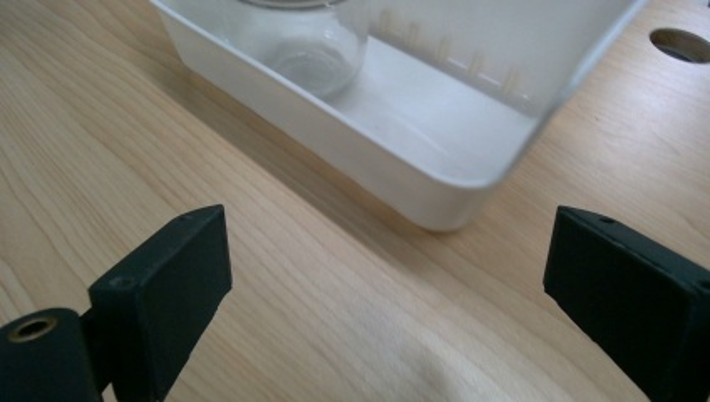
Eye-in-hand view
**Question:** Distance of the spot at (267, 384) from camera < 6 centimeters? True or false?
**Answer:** False

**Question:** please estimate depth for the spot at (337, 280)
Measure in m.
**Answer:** Roughly 0.164 meters

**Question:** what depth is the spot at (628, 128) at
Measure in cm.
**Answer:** Roughly 22.9 centimeters

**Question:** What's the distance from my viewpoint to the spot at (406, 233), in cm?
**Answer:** Roughly 17.9 centimeters

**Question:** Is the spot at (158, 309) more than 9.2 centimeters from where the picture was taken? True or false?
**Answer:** False

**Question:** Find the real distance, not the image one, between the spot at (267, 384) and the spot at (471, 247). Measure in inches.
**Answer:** Roughly 4.3 inches

